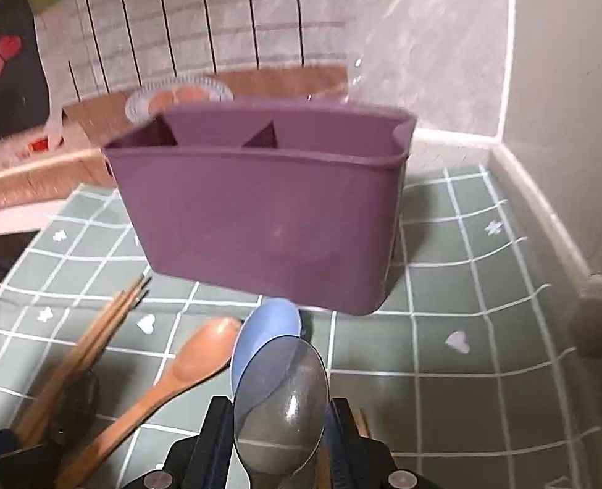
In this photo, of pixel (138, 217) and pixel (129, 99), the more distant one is pixel (129, 99).
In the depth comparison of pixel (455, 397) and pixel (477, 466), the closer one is pixel (477, 466).
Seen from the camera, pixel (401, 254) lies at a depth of 27.6 centimetres.
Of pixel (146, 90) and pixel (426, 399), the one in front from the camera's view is pixel (426, 399).
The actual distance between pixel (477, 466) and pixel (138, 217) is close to 25.6 centimetres.
